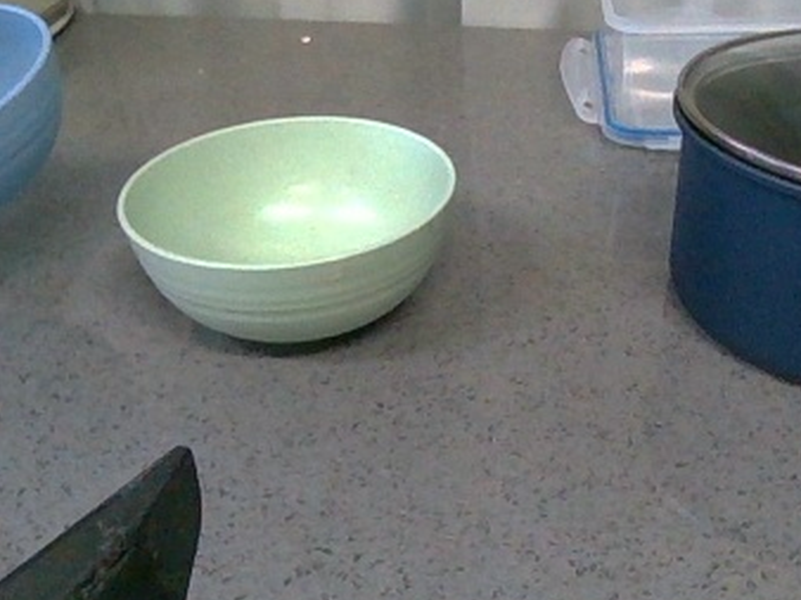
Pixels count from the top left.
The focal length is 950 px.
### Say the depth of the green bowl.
It's about 42.5 cm away.

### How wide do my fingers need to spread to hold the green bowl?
12.0 cm or so.

